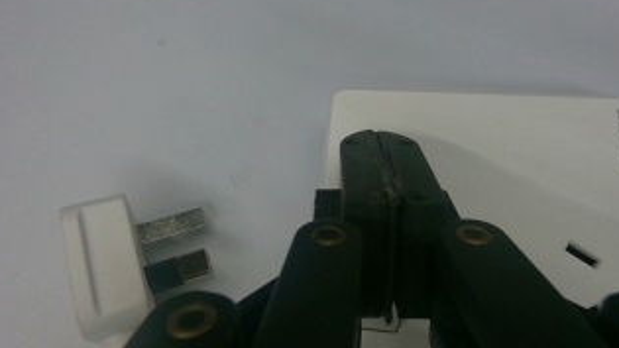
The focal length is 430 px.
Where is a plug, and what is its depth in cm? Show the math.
Location: (116, 286)
Edge pixels: (73, 284), (207, 263)
Size in pixels = sqrt((207 - 73)**2 + (284 - 263)**2) = 136 px
Physical size ~ 3.6 cm
Depth = focal length * physical size / size in pixels = 430 * 3.6 / 136 = 11.4 cm
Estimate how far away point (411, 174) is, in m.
0.081
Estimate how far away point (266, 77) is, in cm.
15.4
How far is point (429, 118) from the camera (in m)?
0.114
